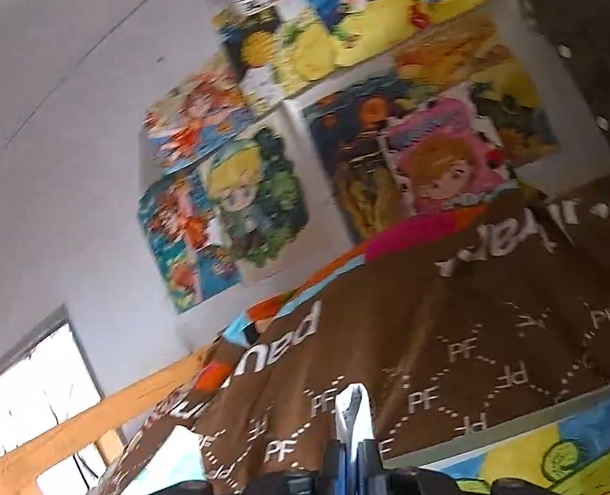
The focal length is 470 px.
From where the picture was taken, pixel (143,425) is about 74.0 centimetres away.
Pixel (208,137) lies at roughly 123.2 centimetres from the camera.
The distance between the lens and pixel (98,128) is 140.9 centimetres.
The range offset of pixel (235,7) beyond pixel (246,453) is 65.0 centimetres.
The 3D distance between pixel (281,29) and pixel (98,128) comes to 67.4 centimetres.
